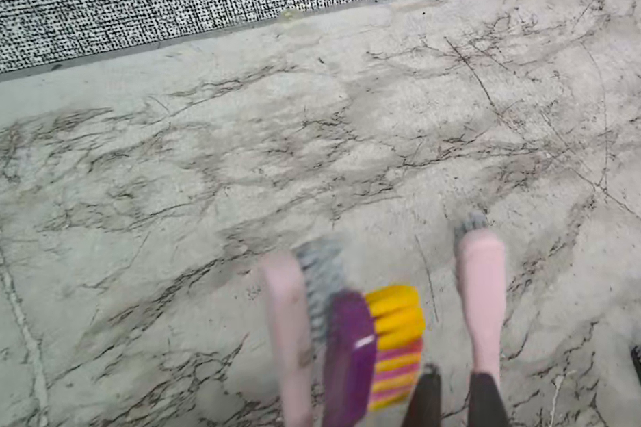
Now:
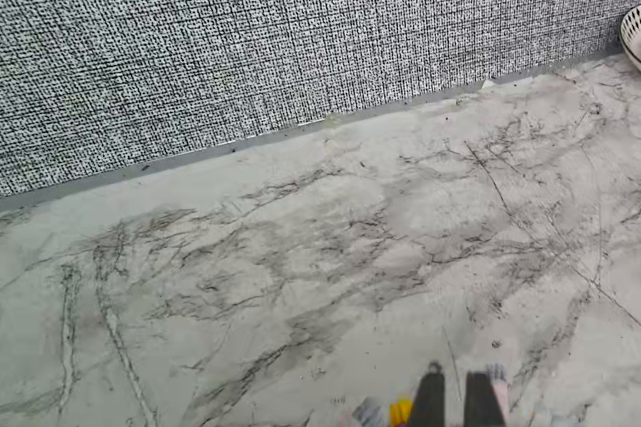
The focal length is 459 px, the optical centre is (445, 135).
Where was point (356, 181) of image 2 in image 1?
[313, 78]
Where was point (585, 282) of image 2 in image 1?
[589, 186]
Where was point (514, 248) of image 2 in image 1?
[503, 150]
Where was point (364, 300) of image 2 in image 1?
[318, 207]
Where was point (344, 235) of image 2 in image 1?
[296, 136]
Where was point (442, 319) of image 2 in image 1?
[414, 228]
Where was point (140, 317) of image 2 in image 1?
[31, 229]
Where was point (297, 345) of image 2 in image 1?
[232, 260]
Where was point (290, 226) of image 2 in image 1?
[229, 127]
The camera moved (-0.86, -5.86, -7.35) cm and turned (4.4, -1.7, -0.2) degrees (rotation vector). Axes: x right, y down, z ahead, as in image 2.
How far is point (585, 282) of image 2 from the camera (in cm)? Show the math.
Match in image 1: (589, 186)
Lens distortion: small, but non-square pixels can throw off triangulation
Depth ≈ 38.5 cm
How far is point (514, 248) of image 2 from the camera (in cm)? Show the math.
Match in image 1: (503, 150)
Lens distortion: small, but non-square pixels can throw off triangulation
Depth ≈ 40.7 cm
